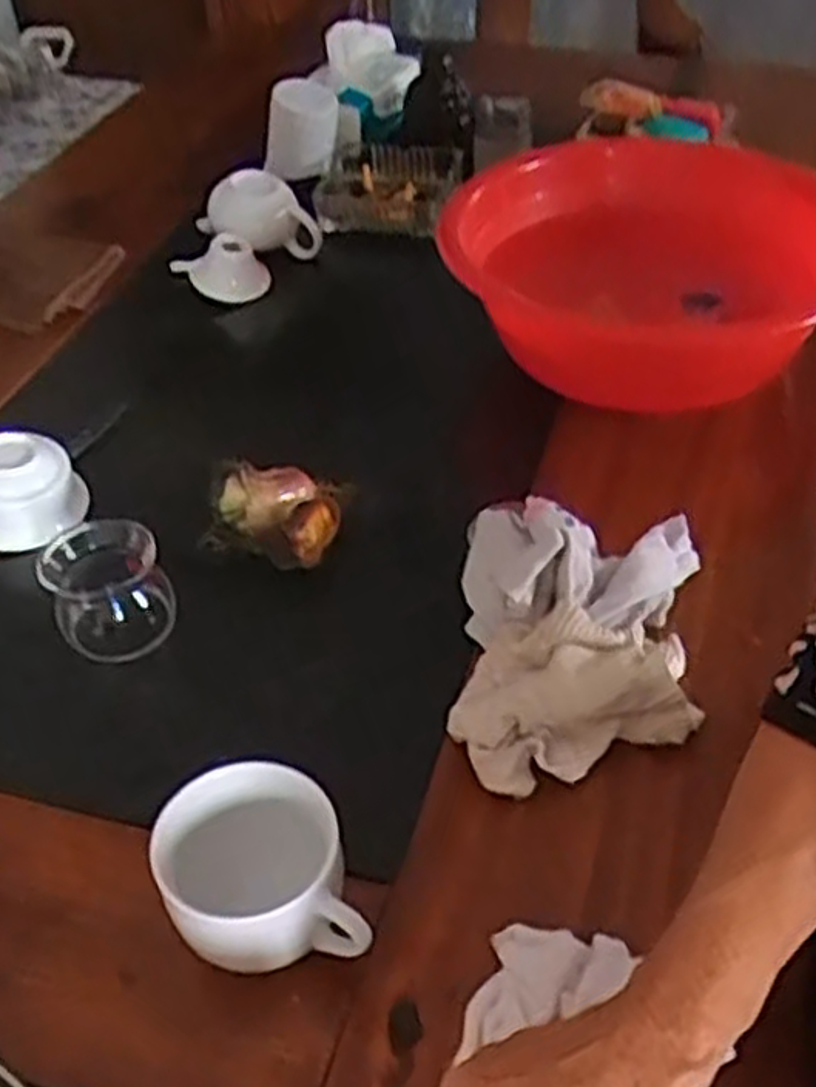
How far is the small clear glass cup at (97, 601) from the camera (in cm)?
61.1
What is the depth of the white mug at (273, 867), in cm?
46.1
